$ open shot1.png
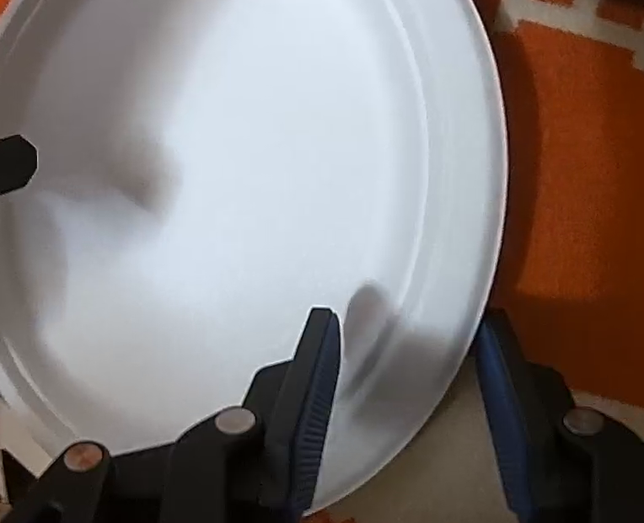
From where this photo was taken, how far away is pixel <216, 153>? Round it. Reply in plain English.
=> It's roughly 15 cm from the lens.
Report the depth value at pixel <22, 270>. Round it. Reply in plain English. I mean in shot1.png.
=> It's roughly 19 cm from the lens.
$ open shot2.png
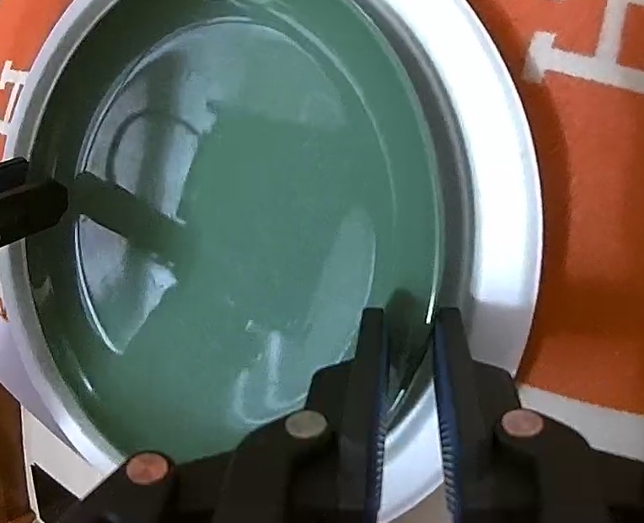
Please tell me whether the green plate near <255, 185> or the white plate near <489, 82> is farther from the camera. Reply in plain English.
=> The green plate, it's more distant.
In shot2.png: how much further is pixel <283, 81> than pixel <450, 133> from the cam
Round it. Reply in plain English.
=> by 3 cm
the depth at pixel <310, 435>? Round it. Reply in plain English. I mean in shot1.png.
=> Depth: 9 cm.
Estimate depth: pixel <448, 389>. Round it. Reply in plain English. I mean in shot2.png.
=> It's about 9 cm away.
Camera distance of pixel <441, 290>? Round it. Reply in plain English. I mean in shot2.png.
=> Its depth is about 12 cm.
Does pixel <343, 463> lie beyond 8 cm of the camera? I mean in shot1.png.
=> yes
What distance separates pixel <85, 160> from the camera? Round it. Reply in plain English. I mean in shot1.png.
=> Around 18 cm.
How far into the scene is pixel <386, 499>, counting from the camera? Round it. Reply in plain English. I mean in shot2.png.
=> Roughly 14 cm.
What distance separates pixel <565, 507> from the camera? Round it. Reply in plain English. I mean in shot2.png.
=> Looks like 6 cm.
